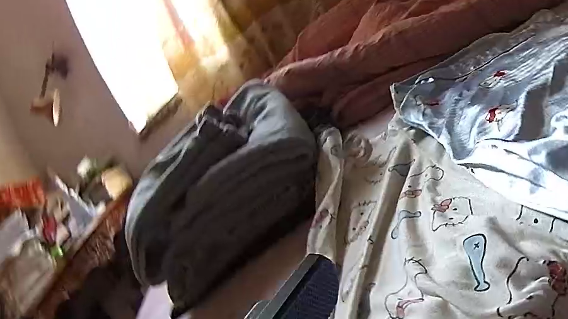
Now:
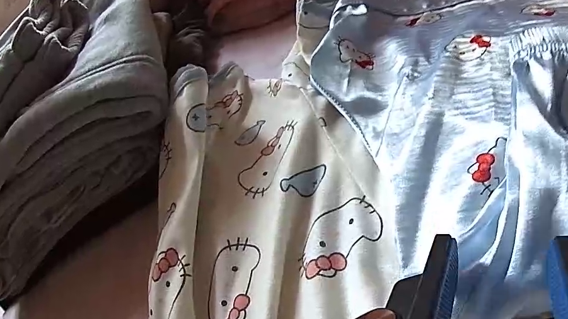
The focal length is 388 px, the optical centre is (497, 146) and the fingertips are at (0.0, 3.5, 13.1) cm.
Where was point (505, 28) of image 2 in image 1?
[515, 62]
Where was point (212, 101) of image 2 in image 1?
[346, 155]
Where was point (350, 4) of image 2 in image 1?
[423, 79]
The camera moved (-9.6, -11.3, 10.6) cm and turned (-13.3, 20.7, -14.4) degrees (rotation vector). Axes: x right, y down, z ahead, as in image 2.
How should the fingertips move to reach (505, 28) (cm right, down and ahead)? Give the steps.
Match in image 1: (515, 62)
Lens distortion: small
Without the rotation = (515, 62) rotated by (13.3, -20.7, 14.4) degrees = (403, -56)
Disparity in x = 403 - 505 = -102 px
Pixels from centre = 403 - 497 = -94 px
Depth = (focal length * move right - pixels from centre * move ahead) / disparity = (388 * (-9.6) - (-94) * 10.6) / (-102) = (-3724.8 - (-996.4)) / (-102) = -2728.4 / (-102) = 26.7 cm
Right of the camera: about 0.6 cm
Down from the camera: about -8.4 cm
From the fingertips = (right, down, depth) - fingertips = (0.6, -8.4, 26.7) - (0.0, 3.5, 13.1) = (0.6, -11.9, 13.6) cm
If I closed now, would that point be between the fingertips? no
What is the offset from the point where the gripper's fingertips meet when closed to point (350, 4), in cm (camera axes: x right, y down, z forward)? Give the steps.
Match in image 1: (423, 79)
Lens distortion: too large to triangulate
Depth: about 27.6 cm
Right of the camera: about -11.6 cm
Down from the camera: about -11.3 cm
From the fingertips = (right, down, depth) - fingertips = (-11.6, -11.3, 27.6) - (0.0, 3.5, 13.1) = (-11.6, -14.8, 14.5) cm
If I closed now, would that point be between the fingertips? no
